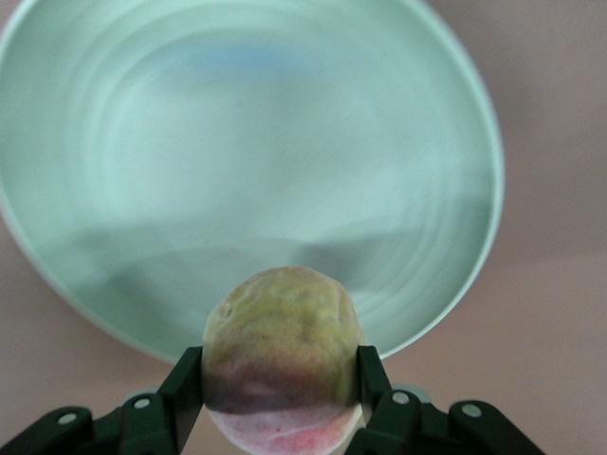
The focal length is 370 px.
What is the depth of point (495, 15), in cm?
13.6
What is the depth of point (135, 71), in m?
0.15
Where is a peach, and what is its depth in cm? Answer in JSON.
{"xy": [281, 340], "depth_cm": 13.9}
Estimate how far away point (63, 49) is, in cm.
14.4
